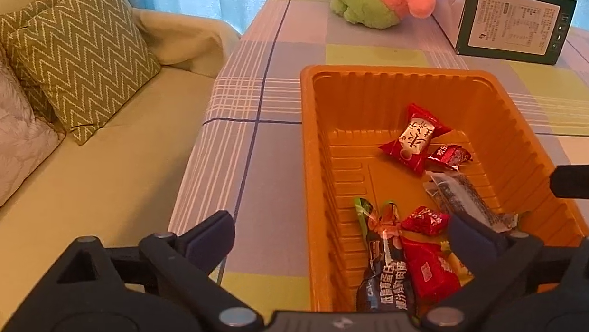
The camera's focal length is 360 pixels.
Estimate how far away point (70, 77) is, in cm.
71.7
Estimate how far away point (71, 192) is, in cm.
64.8
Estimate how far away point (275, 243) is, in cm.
27.6
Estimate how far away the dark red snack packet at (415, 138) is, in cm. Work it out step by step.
True span ~ 5.8 cm
Edges: (399, 161), (432, 114)
Apparent span = sqrt((432 - 399)**2 + (161 - 114)**2) = 57 px
Depth = focal length * true span / apparent span = 360 * 5.8 / 57 = 36.6 cm
